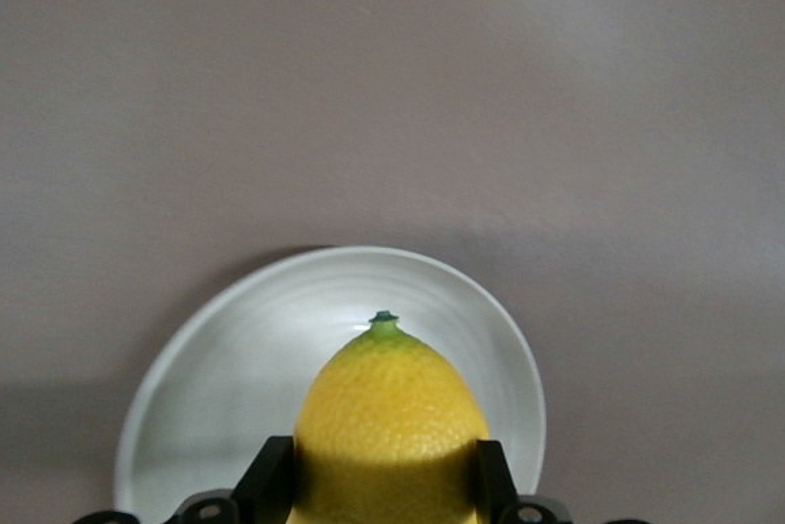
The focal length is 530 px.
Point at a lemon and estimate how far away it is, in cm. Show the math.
Position in the image: (388, 474)
Edges: (295, 456), (475, 456)
Size in pixels = 475 - 295 = 180 px
Physical size ~ 4.9 cm
Depth = focal length * physical size / size in pixels = 530 * 4.9 / 180 = 14.4 cm
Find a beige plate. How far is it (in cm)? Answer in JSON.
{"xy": [208, 384], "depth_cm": 22.6}
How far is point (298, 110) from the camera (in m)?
0.240
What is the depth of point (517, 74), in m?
0.280
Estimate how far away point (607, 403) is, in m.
0.323
